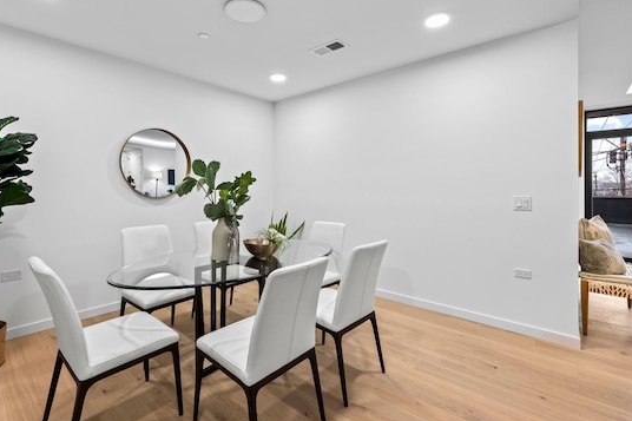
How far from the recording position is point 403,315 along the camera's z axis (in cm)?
325

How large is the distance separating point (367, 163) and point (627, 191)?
4.61 m

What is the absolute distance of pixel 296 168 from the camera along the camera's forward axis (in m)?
4.45

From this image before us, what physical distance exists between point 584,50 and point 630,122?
2.83 m

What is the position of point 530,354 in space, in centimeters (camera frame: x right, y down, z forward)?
(159, 107, 258)

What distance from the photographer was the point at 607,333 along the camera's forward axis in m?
2.95

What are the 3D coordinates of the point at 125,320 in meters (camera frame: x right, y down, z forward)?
(-1.12, 0.64, 1.85)

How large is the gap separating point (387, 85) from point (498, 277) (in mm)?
2200

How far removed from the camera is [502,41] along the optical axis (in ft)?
9.34

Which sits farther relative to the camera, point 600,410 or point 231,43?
point 231,43

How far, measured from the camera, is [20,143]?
205cm

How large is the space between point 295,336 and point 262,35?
2.36 meters

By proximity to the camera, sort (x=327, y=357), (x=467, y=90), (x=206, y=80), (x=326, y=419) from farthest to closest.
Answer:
(x=206, y=80), (x=467, y=90), (x=327, y=357), (x=326, y=419)

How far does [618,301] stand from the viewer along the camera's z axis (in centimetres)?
372

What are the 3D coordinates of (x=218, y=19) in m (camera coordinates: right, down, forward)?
(-0.75, -1.47, 2.37)

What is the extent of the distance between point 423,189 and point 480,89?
3.42 ft

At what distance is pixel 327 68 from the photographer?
3.43 metres

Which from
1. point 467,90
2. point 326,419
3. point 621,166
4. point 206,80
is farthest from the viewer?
point 621,166

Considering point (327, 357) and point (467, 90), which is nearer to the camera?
point (327, 357)

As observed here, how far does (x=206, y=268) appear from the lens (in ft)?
7.23

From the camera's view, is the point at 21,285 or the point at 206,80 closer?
the point at 21,285

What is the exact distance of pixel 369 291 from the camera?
2152 millimetres

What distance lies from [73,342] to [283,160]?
11.6 ft
